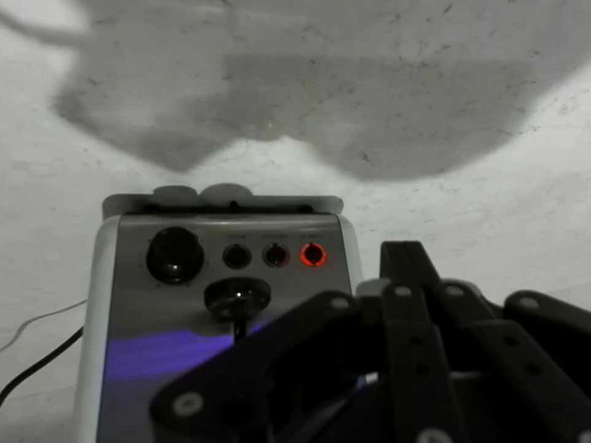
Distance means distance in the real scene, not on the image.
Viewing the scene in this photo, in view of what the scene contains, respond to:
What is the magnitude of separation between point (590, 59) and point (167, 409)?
0.799 feet

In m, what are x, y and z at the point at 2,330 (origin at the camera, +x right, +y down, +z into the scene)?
(-0.295, 0.110, 0.471)

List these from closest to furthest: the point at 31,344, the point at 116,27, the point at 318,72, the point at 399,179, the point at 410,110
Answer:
the point at 116,27 < the point at 318,72 < the point at 410,110 < the point at 399,179 < the point at 31,344

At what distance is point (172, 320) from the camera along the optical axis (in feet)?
0.787

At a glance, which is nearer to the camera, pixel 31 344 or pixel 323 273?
pixel 323 273

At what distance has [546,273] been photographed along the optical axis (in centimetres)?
48.0

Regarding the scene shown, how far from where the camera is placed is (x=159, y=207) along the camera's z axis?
0.303 meters

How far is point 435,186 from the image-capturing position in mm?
310

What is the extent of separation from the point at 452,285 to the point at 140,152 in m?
0.188

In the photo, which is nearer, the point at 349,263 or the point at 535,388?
the point at 535,388

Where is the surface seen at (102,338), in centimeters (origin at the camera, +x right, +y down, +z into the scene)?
(-9.5, 5.8, 22.8)

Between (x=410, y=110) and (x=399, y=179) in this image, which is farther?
(x=399, y=179)

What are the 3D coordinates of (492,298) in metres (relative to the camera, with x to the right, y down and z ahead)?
(0.240, 0.094, 0.540)

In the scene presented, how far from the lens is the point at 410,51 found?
0.205 meters

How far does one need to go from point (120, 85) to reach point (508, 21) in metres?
0.175

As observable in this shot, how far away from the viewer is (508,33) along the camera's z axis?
0.199 m

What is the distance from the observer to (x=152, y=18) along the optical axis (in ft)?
0.596

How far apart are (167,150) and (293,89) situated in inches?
3.17

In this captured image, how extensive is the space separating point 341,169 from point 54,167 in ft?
0.537

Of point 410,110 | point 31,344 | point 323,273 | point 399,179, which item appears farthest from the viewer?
point 31,344

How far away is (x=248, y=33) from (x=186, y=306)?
0.141 metres

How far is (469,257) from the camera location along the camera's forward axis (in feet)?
1.396

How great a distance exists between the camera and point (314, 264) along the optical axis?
0.273m
